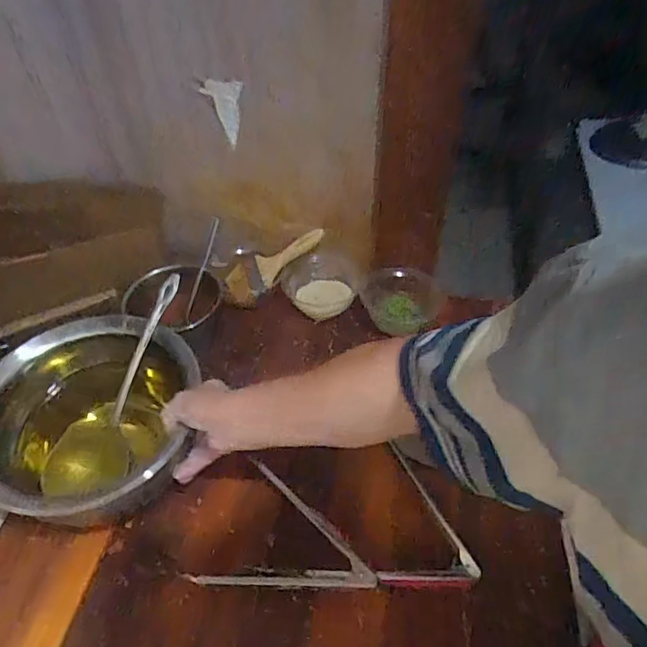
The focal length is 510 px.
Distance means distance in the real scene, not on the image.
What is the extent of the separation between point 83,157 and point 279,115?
34.1 cm

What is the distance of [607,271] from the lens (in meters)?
0.240

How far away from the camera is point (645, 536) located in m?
0.242

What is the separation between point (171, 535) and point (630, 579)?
0.509 metres

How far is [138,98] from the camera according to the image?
767 millimetres

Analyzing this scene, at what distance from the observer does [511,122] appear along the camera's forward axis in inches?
26.13

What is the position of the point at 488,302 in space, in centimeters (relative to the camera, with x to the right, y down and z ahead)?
(27.1, -3.5, 83.0)

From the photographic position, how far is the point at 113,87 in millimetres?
771

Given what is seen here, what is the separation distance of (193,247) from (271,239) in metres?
0.154

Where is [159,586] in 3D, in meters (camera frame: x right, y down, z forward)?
(-0.185, 0.297, 0.572)

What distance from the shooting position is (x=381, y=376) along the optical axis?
43.8cm

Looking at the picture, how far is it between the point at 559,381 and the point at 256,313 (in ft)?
2.114

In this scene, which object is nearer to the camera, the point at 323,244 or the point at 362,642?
the point at 362,642

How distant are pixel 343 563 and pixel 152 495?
0.260 metres

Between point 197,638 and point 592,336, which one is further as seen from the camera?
point 197,638

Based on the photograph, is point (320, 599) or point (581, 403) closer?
point (581, 403)

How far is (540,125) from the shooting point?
2.088ft

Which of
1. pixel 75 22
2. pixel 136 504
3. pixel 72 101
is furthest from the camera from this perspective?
pixel 72 101

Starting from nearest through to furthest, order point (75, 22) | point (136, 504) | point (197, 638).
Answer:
point (197, 638) → point (136, 504) → point (75, 22)

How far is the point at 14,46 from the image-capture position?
0.725 metres

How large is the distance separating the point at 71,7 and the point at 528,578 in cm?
92.7

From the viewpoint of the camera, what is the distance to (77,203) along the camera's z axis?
0.878 m

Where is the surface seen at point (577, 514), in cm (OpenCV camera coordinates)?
(14.6, 11.0, 29.0)
